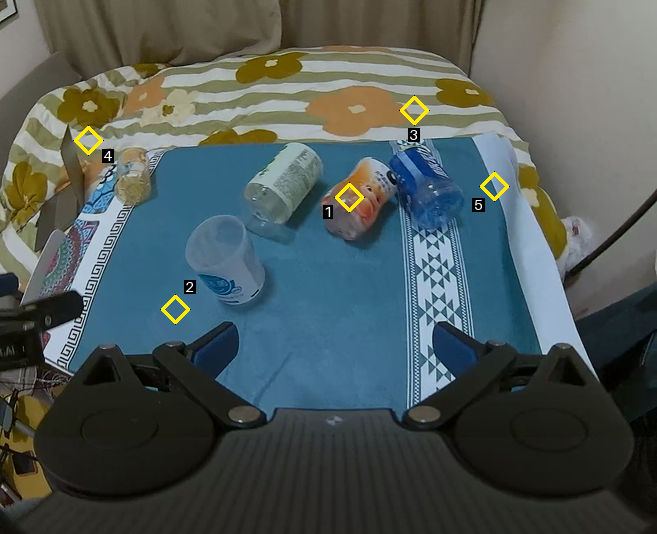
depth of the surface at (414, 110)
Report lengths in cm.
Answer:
about 80.8 centimeters
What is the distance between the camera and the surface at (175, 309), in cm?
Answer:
about 30.7 centimeters
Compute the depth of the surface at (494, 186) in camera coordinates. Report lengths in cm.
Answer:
about 39.0 centimeters
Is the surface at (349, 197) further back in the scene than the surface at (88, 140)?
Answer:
no
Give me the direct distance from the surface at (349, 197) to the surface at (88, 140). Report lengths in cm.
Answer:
about 115.1 centimeters
